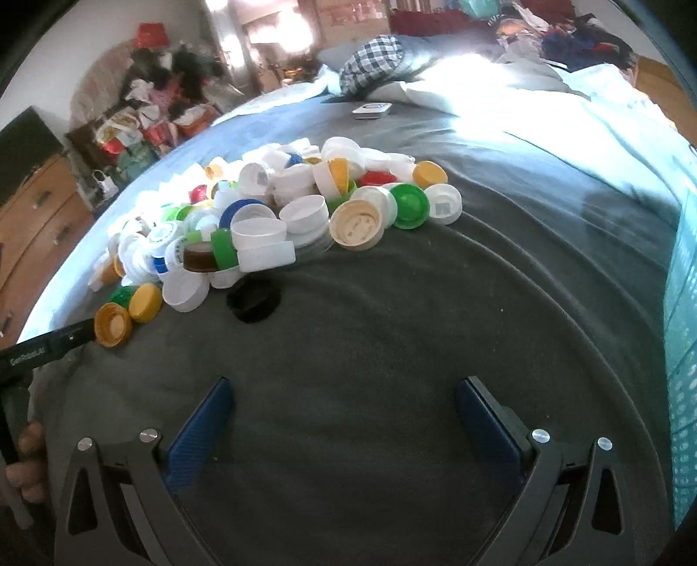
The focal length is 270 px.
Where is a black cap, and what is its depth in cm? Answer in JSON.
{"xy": [254, 298], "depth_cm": 13.6}
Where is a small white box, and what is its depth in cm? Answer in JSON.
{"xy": [372, 110], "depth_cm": 39.8}
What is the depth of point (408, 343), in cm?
11.7
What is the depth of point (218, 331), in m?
0.134
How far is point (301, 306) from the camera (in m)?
0.137
